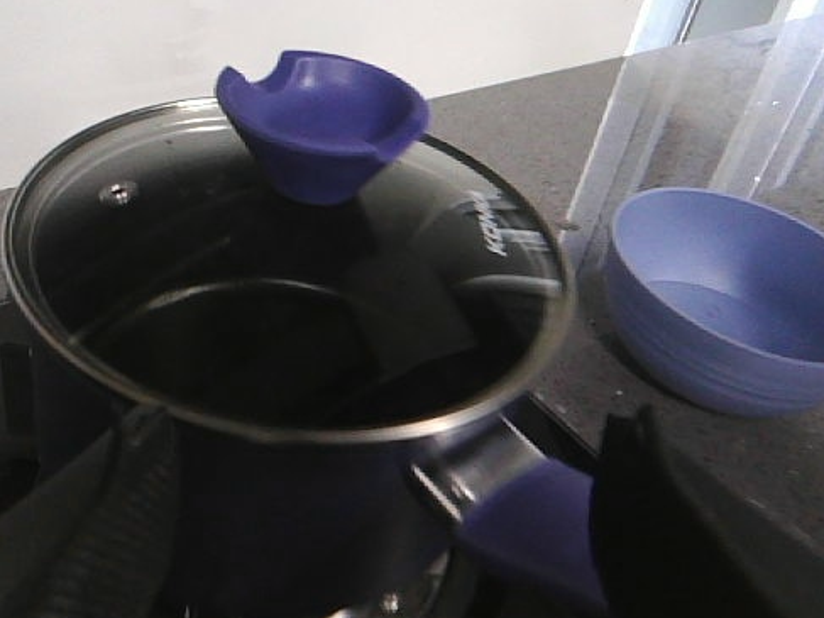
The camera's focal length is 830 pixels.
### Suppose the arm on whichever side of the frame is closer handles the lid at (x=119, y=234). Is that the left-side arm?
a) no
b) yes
b

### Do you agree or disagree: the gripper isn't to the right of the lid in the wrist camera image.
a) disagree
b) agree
a

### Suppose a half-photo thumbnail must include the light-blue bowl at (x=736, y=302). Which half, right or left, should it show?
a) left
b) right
b

